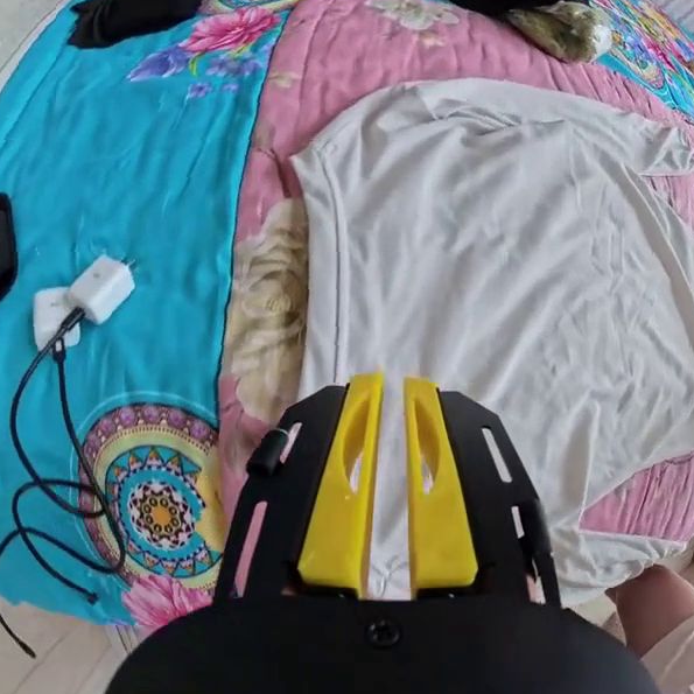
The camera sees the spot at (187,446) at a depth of 9.8 inches.
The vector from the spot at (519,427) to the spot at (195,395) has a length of 11.0 inches.
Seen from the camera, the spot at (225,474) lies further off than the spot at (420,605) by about 7.7 inches.
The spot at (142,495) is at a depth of 9.5 inches.
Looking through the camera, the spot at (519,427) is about 10.2 inches away.
